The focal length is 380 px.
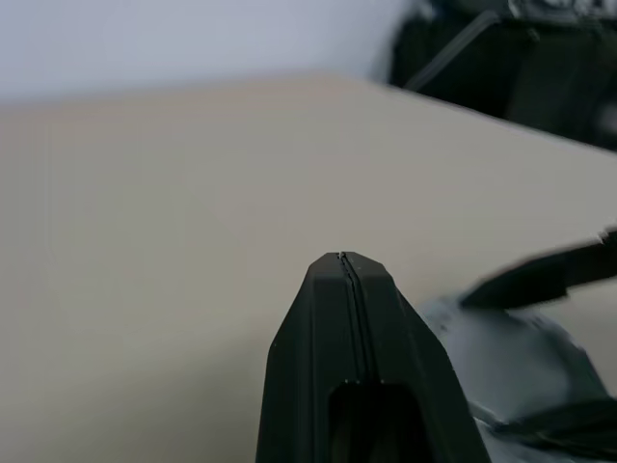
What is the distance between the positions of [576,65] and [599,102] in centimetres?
9.4

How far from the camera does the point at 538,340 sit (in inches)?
7.50

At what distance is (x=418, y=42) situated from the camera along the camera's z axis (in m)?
0.886

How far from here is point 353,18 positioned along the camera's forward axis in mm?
806

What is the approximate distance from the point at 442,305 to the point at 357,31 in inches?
30.73

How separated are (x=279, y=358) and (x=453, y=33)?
969 millimetres

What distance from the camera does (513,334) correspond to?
19.3 centimetres

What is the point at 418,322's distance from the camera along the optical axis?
6.8 cm

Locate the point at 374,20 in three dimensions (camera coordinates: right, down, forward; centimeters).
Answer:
(14.8, -46.8, 83.6)

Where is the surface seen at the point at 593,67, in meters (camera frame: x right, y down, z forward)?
(0.605, -0.351, 0.799)

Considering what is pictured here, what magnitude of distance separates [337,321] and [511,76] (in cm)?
96.3

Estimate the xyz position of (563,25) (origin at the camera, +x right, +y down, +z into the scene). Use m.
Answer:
(0.536, -0.434, 0.789)

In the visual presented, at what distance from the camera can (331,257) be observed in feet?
0.301

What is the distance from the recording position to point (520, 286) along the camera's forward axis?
185 mm

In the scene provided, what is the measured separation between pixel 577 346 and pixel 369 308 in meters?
0.185

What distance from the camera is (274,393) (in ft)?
0.196

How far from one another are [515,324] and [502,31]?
2.768 feet

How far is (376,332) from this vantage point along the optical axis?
6.3 cm
